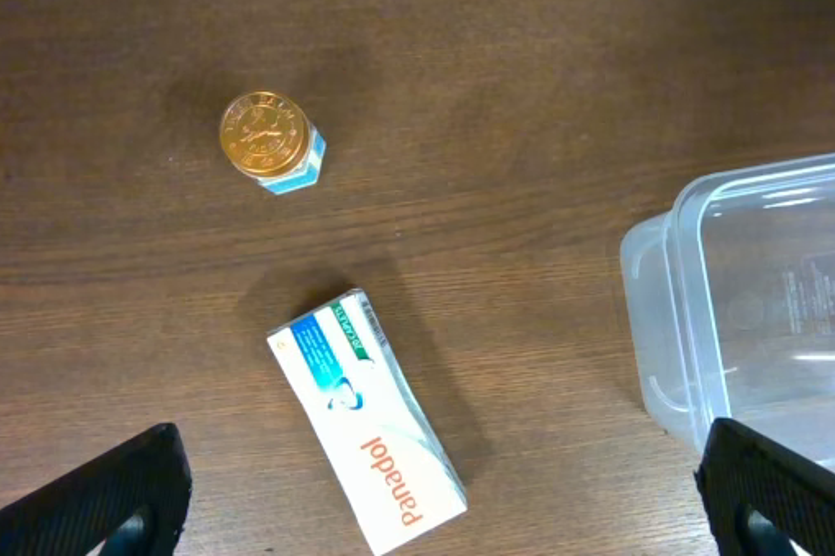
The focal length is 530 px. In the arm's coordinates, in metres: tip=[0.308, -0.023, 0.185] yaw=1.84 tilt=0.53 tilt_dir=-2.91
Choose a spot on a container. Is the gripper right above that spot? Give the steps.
Container: pixel (799, 269)
Where the gripper would land: (438, 350)
Gap right in the picture ~ 0.203 m
Gap up in the picture ~ 0.047 m
Picture right, in the arm's axes = (cos(yaw), sin(yaw)) = (cos(1.84), sin(1.84)) = (-0.266, 0.964)
Picture up, in the arm's axes = (-sin(yaw), cos(yaw)) = (-0.964, -0.266)
Move = gap right * picture right + gap up * picture up = 0.203 * (-0.266, 0.964) + 0.047 * (-0.964, -0.266) = (-0.099, 0.183) m
Target = tip + move = (0.308, -0.023) + (-0.099, 0.183) = (0.209, 0.160) m
Distance to move = sqrt((-0.099)**2 + 0.183**2) = 0.208 m
Lined up (within 0.02 m)? 0.208 >= 0.02, so no
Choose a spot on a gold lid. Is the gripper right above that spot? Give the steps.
Gold lid: pixel (263, 130)
Where the gripper would land: (438, 350)
Gap right in the picture ~ -0.082 m
Gap up in the picture ~ 0.102 m
Picture right, in the arm's axes = (cos(yaw), sin(yaw)) = (cos(1.84), sin(1.84)) = (-0.266, 0.964)
Picture up, in the arm's axes = (-sin(yaw), cos(yaw)) = (-0.964, -0.266)
Move = gap right * picture right + gap up * picture up = -0.082 * (-0.266, 0.964) + 0.102 * (-0.964, -0.266) = (-0.077, -0.106) m
Target = tip + move = (0.308, -0.023) + (-0.077, -0.106) = (0.231, -0.129) m
Distance to move = sqrt((-0.077)**2 + (-0.106)**2) = 0.131 m
Lined up (within 0.02 m)? 0.131 >= 0.02, so no
